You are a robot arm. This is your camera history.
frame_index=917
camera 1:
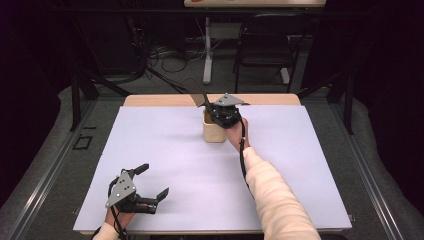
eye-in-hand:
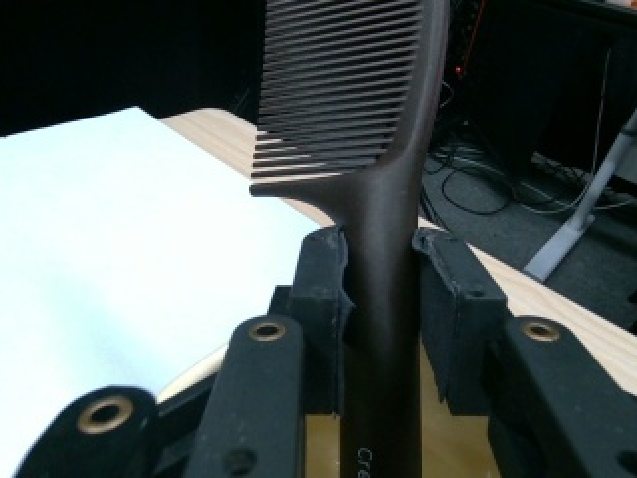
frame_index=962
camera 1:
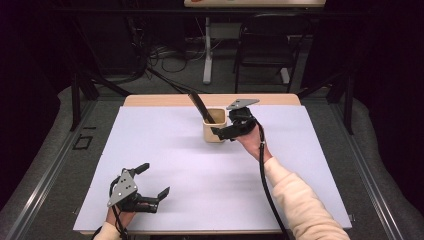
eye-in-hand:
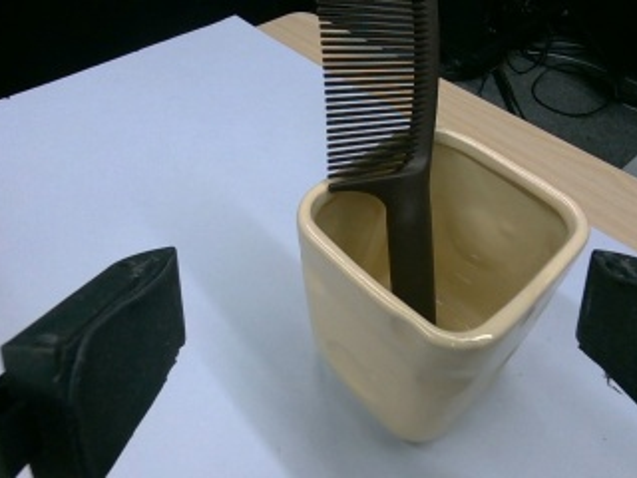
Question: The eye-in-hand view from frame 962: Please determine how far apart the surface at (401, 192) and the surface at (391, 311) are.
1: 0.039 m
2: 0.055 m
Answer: 2

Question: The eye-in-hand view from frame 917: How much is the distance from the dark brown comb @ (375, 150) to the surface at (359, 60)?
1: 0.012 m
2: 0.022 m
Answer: 2

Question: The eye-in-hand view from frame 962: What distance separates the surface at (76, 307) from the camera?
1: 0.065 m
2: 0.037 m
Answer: 1

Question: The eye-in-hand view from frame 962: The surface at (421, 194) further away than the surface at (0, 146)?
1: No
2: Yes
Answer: 1

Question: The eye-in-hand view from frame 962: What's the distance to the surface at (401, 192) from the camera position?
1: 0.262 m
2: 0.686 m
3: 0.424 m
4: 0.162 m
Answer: 4

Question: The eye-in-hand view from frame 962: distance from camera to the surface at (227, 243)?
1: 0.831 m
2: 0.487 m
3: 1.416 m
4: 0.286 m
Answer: 4

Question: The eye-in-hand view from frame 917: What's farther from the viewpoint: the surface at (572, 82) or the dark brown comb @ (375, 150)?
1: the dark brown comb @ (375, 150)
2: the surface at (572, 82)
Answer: 2

